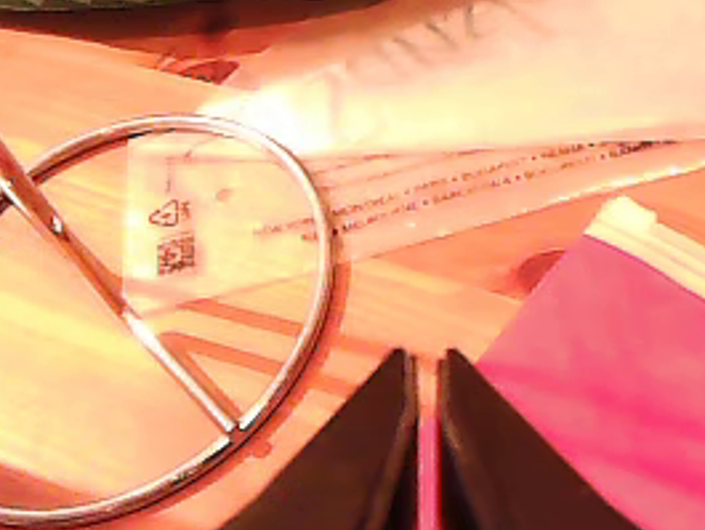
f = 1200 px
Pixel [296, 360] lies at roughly 328 mm from the camera.
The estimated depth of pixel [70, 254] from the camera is 350 mm.
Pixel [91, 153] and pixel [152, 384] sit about 96 mm from each other.
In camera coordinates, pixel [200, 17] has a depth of 425 mm.
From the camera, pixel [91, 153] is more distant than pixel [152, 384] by 59 mm.
